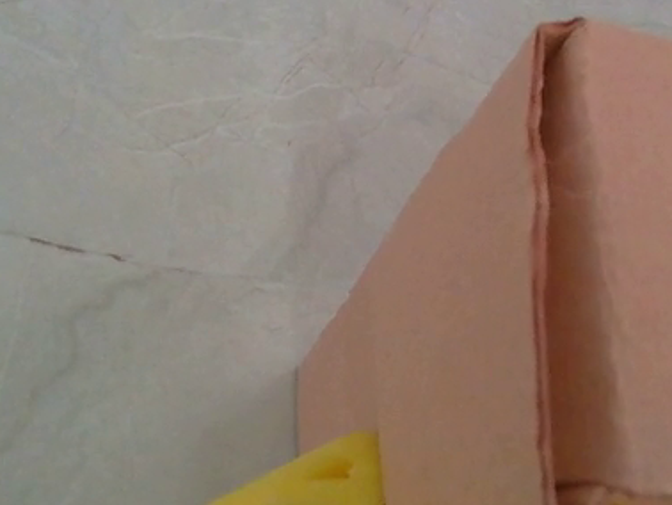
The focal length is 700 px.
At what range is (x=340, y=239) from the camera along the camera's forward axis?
0.519ft

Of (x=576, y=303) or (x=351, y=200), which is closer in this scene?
(x=576, y=303)

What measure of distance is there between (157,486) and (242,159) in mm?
70

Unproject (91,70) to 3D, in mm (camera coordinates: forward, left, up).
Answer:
(155, 53, 40)

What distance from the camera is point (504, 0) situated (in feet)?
0.69

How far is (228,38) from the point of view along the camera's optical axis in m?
0.17

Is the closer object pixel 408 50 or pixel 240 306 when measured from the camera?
pixel 240 306

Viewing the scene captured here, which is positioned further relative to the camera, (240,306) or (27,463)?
(240,306)

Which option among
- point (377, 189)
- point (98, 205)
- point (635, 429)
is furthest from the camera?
point (377, 189)

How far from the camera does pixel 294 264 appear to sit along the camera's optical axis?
0.15 meters

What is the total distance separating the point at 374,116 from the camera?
0.17 meters

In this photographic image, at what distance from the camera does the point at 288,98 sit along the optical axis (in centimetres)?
16.9

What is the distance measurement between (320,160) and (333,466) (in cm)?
9.5

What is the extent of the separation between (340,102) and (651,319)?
0.14 metres

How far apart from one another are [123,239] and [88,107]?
0.03 meters

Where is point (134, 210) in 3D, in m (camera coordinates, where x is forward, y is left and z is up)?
(0.145, 0.041, 0.009)

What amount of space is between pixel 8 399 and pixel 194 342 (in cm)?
3.3

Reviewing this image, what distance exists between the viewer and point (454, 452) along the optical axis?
0.189 feet

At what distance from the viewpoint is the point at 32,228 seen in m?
0.14

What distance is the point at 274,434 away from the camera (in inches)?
5.37

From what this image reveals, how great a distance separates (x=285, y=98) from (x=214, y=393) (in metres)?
0.07

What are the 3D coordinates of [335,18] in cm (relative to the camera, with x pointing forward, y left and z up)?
(18.5, 0.0, 6.3)

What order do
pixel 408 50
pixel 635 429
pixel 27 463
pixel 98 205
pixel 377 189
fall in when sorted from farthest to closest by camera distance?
pixel 408 50 > pixel 377 189 > pixel 98 205 > pixel 27 463 > pixel 635 429
